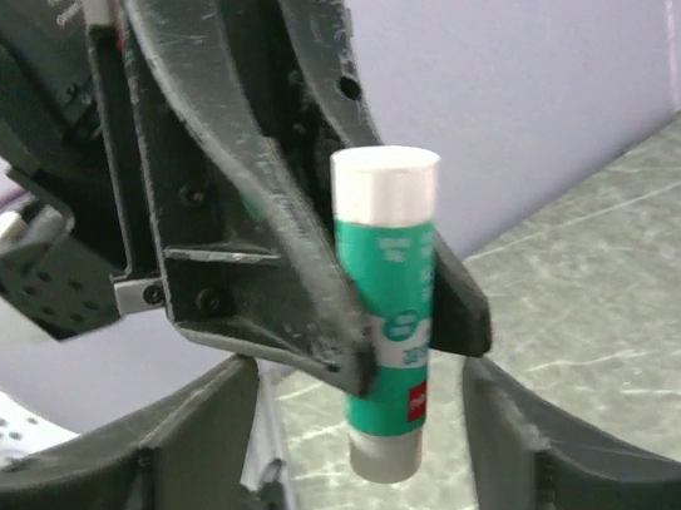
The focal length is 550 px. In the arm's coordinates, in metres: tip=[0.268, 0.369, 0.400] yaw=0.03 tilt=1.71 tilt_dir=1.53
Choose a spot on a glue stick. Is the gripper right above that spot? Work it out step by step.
Glue stick: at (384, 176)
Spot straight below the gripper: (360, 366)
Offset right in the image ~ 0.036 m
Offset up in the image ~ -0.013 m (measured parallel to the ground, though from here the point appears above the landing spot)
Image right, in the arm's axes = (cos(yaw), sin(yaw)) = (cos(0.03), sin(0.03)) = (1.000, 0.030)
Image up, in the arm's axes = (-sin(yaw), cos(yaw)) = (-0.030, 1.000)
Move = offset right * image right + offset up * image up = 0.036 * (1.000, 0.030) + (-0.013) * (-0.030, 1.000) = (0.036, -0.012) m
Goal = tip + move = (0.268, 0.369) + (0.036, -0.012) = (0.304, 0.357) m
Length of the move = sqrt(0.036**2 + (-0.012)**2) = 0.038 m
Lined up (within 0.02 m)? 0.038 >= 0.02, so no
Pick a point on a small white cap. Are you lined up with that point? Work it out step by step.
Small white cap: at (384, 456)
Spot straight below the gripper: (360, 366)
Offset right in the image ~ 0.008 m
Offset up in the image ~ -0.032 m
Image right, in the arm's axes = (cos(yaw), sin(yaw)) = (cos(0.03), sin(0.03)) = (1.000, 0.030)
Image up, in the arm's axes = (-sin(yaw), cos(yaw)) = (-0.030, 1.000)
Move = offset right * image right + offset up * image up = 0.008 * (1.000, 0.030) + (-0.032) * (-0.030, 1.000) = (0.009, -0.032) m
Goal = tip + move = (0.268, 0.369) + (0.009, -0.032) = (0.277, 0.337) m
Length of the move = sqrt(0.009**2 + (-0.032)**2) = 0.033 m
Lined up (within 0.02 m)? 0.033 >= 0.02, so no
